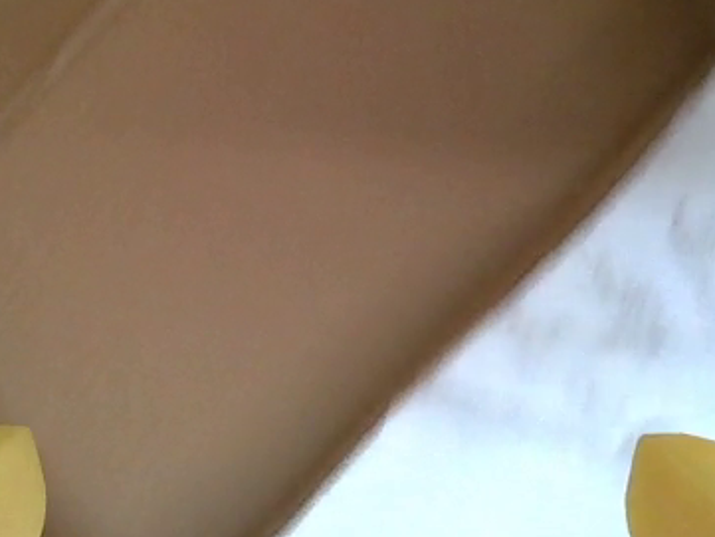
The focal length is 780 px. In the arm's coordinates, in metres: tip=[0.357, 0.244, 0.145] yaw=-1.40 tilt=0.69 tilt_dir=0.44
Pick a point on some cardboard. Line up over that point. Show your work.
Cardboard: at (193, 48)
Spot straight below the gripper: (438, 403)
Offset right in the image ≈ -0.076 m
Offset up in the image ≈ 0.111 m
Image right, in the arm's axes = (cos(yaw), sin(yaw)) = (cos(-1.40), sin(-1.40)) = (0.170, -0.985)
Image up, in the arm's axes = (-sin(yaw), cos(yaw)) = (0.985, 0.170)
Move = offset right · image right + offset up · image up = -0.076 · (0.170, -0.985) + 0.111 · (0.985, 0.170) = (0.096, 0.094) m
Goal = tip + move = (0.357, 0.244) + (0.096, 0.094) = (0.453, 0.338) m
Length of the move = √(0.096² + 0.094²) = 0.134 m
Lined up before moving (within 0.02 m)? 0.134 ≥ 0.02, so no
